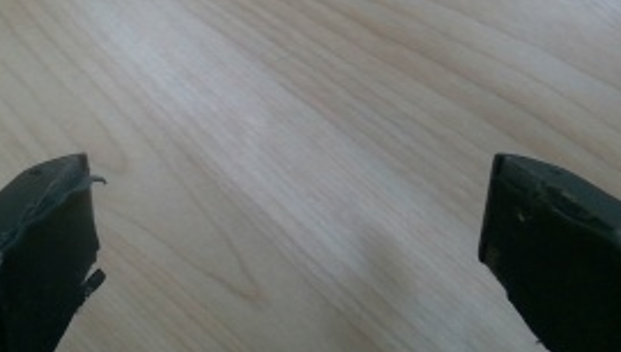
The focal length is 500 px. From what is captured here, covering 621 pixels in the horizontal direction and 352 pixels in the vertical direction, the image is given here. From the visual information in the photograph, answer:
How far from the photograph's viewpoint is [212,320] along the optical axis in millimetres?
121

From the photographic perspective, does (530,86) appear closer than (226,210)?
No

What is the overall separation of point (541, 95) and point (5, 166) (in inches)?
5.95

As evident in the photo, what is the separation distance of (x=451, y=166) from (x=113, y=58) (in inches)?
3.90

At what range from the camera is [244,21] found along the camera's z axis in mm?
145

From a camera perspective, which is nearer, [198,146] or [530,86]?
[198,146]

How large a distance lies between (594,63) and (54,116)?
0.16 metres

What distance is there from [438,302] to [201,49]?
0.09 meters

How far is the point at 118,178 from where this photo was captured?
0.13 metres

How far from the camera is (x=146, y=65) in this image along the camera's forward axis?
136 mm

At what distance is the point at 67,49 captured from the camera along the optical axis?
5.27 inches

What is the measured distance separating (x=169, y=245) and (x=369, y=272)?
2.01 inches

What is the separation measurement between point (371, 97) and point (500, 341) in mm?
71

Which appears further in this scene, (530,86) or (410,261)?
(530,86)

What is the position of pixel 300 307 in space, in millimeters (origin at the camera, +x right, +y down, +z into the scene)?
(-3, 32, 125)

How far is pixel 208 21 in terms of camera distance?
143 mm

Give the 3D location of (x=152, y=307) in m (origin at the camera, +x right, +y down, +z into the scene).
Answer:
(-0.038, 0.032, 0.119)

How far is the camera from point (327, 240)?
0.430ft

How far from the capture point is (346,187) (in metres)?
0.14

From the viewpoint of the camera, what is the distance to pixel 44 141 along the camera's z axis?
0.412 ft

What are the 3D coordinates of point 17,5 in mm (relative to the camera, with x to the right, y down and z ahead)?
(-86, -50, 135)
